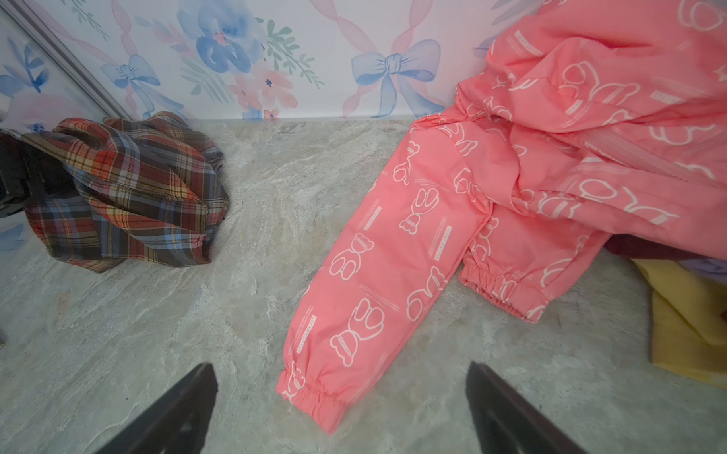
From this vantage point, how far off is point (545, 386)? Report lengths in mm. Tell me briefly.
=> About 267 millimetres from the camera.
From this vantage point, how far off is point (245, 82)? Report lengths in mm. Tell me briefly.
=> About 509 millimetres from the camera.
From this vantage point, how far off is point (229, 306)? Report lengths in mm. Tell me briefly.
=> About 340 millimetres from the camera.
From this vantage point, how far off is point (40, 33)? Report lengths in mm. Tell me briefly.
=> About 466 millimetres from the camera.
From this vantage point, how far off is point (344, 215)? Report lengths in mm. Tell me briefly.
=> About 391 millimetres from the camera.
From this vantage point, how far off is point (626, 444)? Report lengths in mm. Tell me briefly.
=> About 242 millimetres from the camera.
